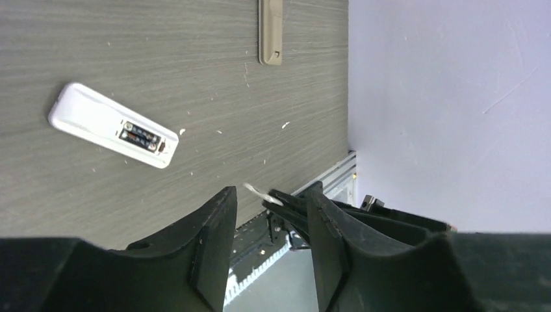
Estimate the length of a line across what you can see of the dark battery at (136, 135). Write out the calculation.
Actual span: about 4.2 cm
Opposite edges: (122, 129), (157, 144)
Span in pixels = sqrt((157 - 122)^2 + (144 - 129)^2) = 38 px
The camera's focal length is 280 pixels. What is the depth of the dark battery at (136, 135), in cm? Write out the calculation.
Depth = focal length * actual span / span in pixels = 280 * 4.2 / 38 = 30.9 cm
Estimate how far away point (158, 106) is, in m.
0.352
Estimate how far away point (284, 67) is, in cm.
53.1
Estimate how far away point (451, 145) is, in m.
0.669
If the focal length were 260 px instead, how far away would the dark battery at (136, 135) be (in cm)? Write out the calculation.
Depth = focal length * actual span / span in pixels = 260 * 4.2 / 38 = 28.7 cm
